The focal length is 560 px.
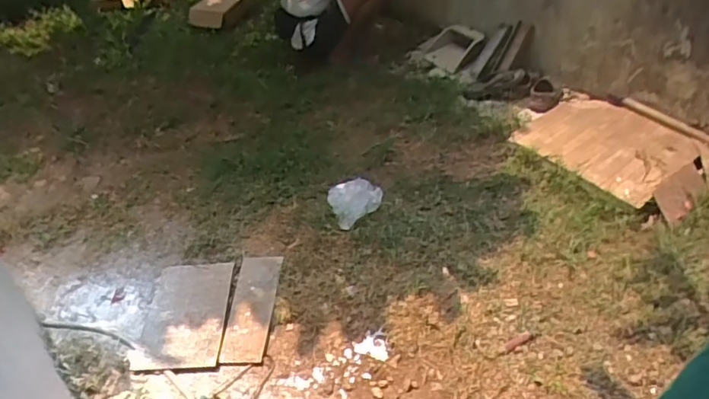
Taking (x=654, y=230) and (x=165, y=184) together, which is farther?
(x=165, y=184)

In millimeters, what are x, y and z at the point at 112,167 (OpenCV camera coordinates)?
(-1044, -140, 2400)

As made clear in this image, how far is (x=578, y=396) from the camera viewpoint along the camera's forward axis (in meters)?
1.404

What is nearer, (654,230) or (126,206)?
(654,230)

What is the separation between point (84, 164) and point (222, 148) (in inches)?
23.92

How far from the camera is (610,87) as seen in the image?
206.4 centimetres

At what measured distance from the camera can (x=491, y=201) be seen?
1.875 m

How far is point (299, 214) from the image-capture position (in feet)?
6.593

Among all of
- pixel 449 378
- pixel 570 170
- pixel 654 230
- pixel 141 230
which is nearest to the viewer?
pixel 449 378

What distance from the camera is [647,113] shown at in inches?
80.35

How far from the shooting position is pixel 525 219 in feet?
5.924

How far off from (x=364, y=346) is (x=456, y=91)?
1.128 metres

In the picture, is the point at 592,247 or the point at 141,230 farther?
the point at 141,230

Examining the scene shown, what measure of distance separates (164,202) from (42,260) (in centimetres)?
47.6

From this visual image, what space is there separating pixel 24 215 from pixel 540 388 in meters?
1.976

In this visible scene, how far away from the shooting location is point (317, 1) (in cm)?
238.2

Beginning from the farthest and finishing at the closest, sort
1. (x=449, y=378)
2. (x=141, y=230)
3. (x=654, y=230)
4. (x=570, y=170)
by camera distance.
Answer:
(x=141, y=230) → (x=570, y=170) → (x=654, y=230) → (x=449, y=378)

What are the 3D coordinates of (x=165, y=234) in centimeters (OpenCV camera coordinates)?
(-70.3, 12.9, 206.4)

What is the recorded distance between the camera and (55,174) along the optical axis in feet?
7.827

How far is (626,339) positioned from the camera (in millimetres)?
1492

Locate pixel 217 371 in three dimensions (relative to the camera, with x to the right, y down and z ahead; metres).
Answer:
(-0.399, 0.501, 1.622)

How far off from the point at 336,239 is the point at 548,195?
2.357ft

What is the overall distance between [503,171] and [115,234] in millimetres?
1441
